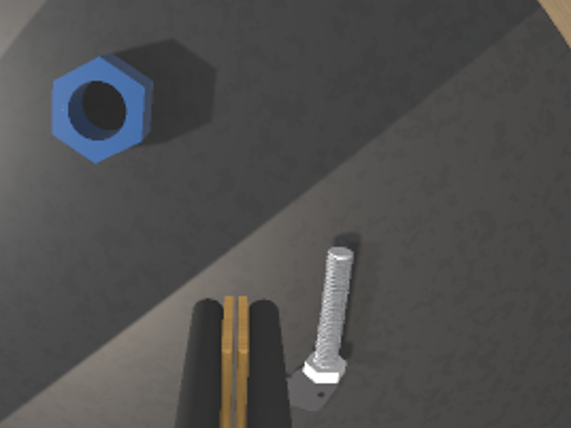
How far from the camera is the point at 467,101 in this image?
0.230 m

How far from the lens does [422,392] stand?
0.289 meters

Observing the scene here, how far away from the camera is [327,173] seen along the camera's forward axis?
9.36 inches

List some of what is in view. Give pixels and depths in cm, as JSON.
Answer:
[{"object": "bolt", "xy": [331, 320], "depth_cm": 24.9}, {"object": "key", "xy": [307, 390], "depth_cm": 27.8}, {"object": "nut", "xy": [82, 126], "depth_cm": 21.0}]

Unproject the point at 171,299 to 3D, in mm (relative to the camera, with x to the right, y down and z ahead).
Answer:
(-56, 42, 255)

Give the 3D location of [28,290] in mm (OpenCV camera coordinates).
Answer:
(-132, 40, 249)

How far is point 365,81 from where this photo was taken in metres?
0.224

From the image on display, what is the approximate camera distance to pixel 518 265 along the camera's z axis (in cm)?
26.3

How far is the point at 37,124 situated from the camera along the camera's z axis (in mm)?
219

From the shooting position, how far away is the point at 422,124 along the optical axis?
9.16 inches

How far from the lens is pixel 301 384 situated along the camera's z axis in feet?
0.905
